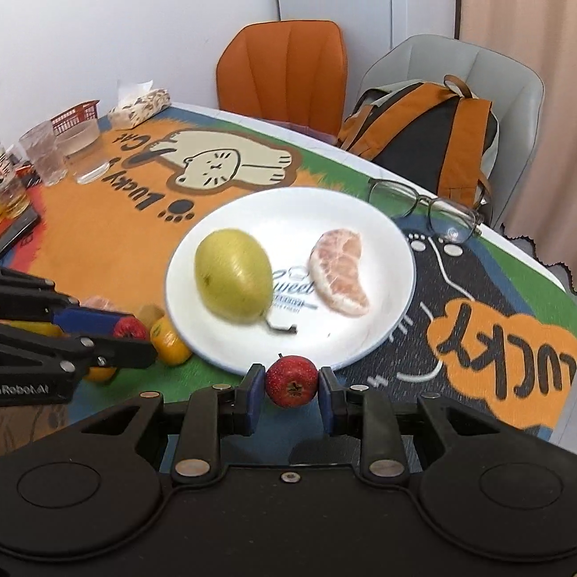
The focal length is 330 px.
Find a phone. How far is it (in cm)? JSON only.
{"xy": [30, 217], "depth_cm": 42.9}
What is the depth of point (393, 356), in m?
0.248
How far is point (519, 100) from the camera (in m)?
0.450
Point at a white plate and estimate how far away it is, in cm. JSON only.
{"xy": [286, 221], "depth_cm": 32.7}
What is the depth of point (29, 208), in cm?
45.1
